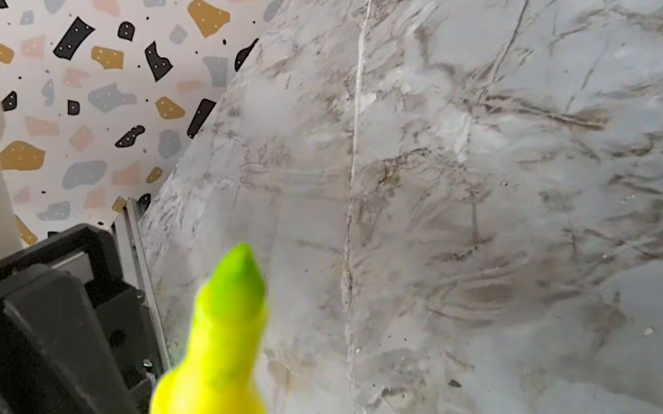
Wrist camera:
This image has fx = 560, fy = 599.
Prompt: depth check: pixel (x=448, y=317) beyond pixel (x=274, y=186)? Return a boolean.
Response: false

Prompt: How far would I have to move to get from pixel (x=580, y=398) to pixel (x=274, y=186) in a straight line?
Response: 11.8 inches

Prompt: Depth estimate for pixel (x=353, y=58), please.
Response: 19.3 inches

